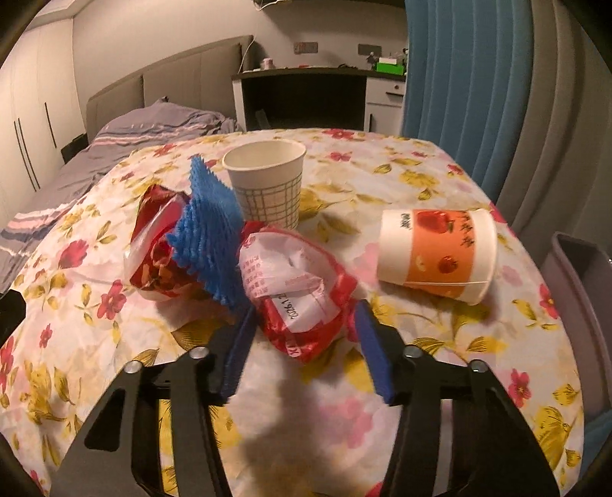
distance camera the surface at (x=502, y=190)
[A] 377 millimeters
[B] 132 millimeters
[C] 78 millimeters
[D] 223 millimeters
A
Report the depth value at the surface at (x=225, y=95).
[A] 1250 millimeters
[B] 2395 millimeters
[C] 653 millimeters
A
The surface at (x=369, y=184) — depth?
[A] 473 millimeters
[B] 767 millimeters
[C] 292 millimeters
C
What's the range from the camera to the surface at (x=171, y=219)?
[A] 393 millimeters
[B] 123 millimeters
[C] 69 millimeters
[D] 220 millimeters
B
